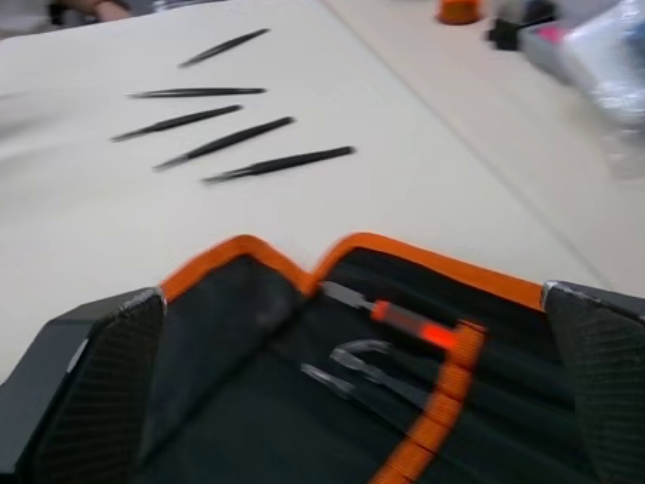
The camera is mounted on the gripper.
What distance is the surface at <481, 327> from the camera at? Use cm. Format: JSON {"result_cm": 23.5}
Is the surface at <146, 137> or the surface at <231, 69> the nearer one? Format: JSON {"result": "surface at <146, 137>"}
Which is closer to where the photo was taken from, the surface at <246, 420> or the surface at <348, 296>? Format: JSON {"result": "surface at <246, 420>"}
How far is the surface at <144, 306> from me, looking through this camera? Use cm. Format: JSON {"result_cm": 9.0}
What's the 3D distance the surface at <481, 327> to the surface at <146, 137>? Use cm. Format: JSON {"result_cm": 31.6}
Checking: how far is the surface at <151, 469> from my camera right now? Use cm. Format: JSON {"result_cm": 21.8}
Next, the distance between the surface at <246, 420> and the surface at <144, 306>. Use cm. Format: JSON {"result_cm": 15.7}
